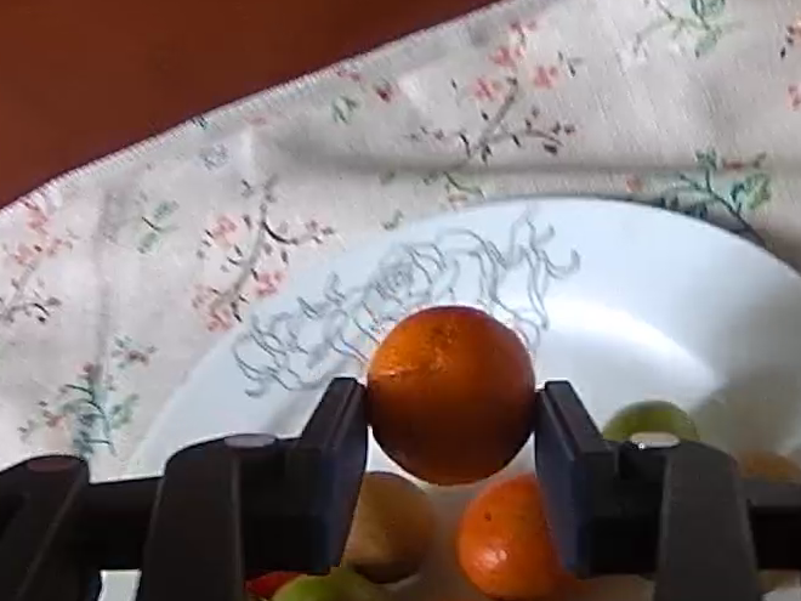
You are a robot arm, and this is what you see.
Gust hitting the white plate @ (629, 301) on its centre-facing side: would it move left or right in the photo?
right
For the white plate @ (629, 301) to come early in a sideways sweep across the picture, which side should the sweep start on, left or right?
right
